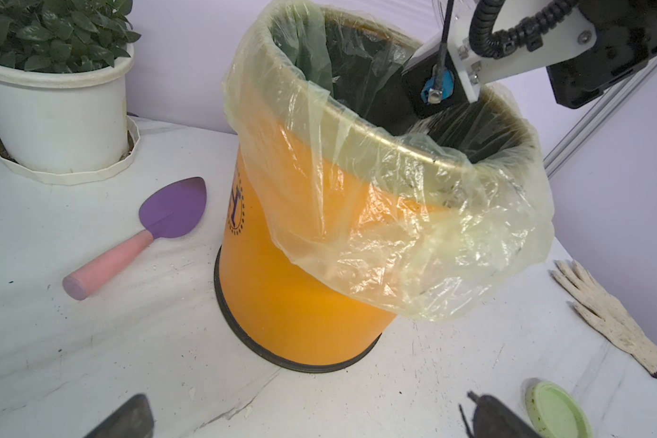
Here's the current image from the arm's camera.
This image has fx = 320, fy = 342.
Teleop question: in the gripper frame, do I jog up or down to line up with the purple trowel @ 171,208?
You'd move down.
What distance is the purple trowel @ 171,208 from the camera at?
Its depth is about 0.419 meters.
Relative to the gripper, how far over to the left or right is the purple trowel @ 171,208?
Should be 0.192 meters left.
